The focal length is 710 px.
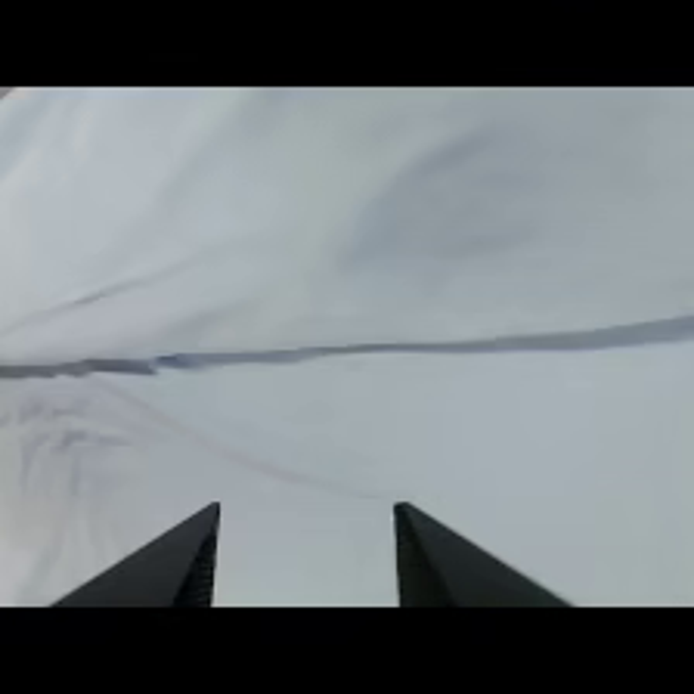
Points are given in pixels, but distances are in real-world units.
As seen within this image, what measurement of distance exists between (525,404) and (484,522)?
5.3 cm

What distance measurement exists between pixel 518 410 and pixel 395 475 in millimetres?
64

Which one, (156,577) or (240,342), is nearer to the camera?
(156,577)

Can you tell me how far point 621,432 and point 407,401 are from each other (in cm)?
8.1

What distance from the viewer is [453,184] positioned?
0.243 m

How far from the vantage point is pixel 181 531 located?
0.170m

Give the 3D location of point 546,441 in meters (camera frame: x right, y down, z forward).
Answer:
(0.085, 0.019, 0.247)

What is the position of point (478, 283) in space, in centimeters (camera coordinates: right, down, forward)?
(6.2, -3.6, 24.8)

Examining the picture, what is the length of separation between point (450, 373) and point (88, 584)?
0.539 ft

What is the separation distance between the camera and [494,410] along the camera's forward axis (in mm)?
257

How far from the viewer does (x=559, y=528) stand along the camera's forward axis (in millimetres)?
253

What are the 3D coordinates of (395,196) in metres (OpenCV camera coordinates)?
(0.034, -0.069, 0.259)

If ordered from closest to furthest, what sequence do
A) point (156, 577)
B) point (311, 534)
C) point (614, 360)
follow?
point (156, 577) < point (614, 360) < point (311, 534)

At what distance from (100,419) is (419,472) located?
221 mm

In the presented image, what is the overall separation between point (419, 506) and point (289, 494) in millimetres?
70

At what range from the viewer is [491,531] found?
27.2cm

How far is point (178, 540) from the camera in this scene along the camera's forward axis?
16.3cm

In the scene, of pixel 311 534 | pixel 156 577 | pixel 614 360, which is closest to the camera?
pixel 156 577

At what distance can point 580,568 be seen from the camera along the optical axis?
25.1cm

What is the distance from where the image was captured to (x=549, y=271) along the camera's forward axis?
0.233 metres

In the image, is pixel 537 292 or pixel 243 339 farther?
pixel 243 339

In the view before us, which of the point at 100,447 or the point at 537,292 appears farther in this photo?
the point at 100,447

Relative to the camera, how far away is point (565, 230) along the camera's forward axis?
0.743ft
